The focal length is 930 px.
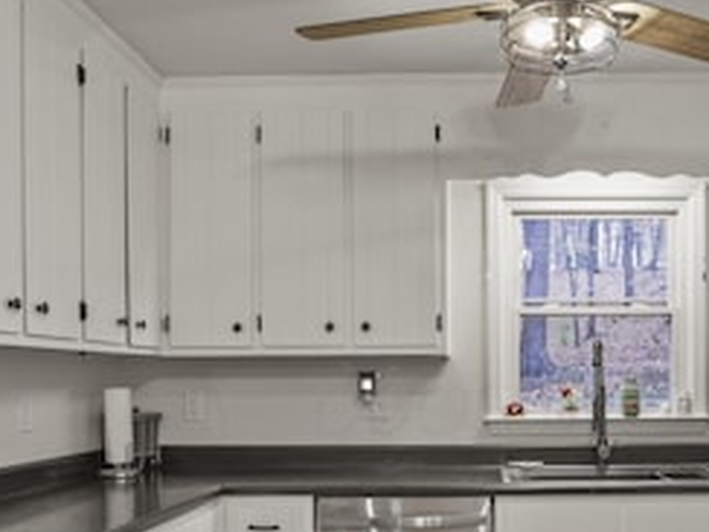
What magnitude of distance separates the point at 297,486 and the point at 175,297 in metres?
0.97

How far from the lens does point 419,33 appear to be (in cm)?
341

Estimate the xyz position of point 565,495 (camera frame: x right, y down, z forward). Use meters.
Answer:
(0.75, 0.82, 3.18)

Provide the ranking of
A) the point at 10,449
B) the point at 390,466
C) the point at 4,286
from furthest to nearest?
1. the point at 390,466
2. the point at 10,449
3. the point at 4,286

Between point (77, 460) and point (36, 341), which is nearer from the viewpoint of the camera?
point (36, 341)

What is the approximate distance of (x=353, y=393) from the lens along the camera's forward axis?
154 inches

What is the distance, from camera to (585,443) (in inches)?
147

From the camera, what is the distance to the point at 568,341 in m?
3.89

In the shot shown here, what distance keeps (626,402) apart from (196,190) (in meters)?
1.94

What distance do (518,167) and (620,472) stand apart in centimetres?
130

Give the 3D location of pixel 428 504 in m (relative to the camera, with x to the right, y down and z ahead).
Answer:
(0.26, 0.85, 3.22)

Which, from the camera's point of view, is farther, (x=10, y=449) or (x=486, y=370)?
(x=486, y=370)

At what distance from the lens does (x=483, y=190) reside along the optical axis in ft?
13.0

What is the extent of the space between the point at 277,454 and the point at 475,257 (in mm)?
1169

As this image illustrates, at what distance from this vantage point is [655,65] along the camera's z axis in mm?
3617

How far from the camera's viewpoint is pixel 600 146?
12.4ft

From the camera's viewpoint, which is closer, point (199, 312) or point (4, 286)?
point (4, 286)

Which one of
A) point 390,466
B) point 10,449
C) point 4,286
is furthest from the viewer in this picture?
point 390,466

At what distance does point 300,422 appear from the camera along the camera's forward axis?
3941 millimetres

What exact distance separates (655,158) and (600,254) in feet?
1.51

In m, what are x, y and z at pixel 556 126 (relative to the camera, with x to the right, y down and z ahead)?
(0.83, -0.55, 3.81)

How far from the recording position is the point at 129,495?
10.2ft

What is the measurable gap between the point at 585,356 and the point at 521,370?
0.92 ft
